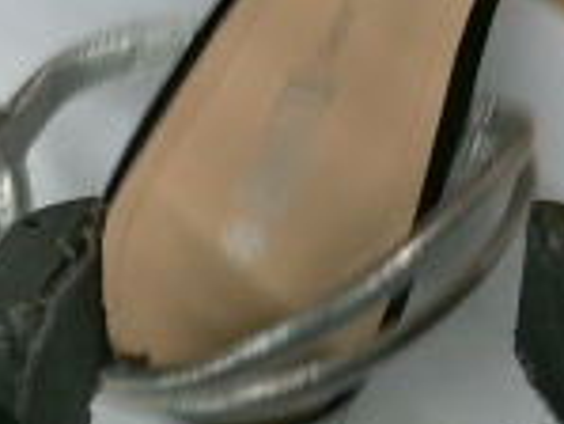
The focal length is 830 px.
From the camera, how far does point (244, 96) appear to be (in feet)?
0.489

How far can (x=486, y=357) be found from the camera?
0.181m

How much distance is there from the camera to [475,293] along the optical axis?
18.5cm

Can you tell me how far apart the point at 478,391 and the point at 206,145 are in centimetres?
8.2

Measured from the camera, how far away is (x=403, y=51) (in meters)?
0.155

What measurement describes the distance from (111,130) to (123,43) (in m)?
0.022

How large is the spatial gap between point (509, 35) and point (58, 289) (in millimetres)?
158

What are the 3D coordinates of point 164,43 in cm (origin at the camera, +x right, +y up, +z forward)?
(-2.9, 4.1, 20.0)

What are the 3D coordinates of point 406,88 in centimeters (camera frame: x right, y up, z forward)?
(2.3, 2.2, 15.1)

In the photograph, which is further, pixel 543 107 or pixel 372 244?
pixel 543 107

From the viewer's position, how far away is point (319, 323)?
129 mm

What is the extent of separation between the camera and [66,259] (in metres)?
0.084

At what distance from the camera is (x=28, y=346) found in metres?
0.071

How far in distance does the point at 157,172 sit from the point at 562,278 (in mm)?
75

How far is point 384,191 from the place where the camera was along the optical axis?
143 millimetres

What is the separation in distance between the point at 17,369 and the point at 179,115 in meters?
0.083

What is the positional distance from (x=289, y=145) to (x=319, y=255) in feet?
0.069

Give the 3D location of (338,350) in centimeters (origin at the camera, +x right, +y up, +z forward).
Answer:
(0.9, -2.2, 13.1)

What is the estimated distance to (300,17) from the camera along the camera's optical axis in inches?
6.17

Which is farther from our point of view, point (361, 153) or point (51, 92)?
point (51, 92)
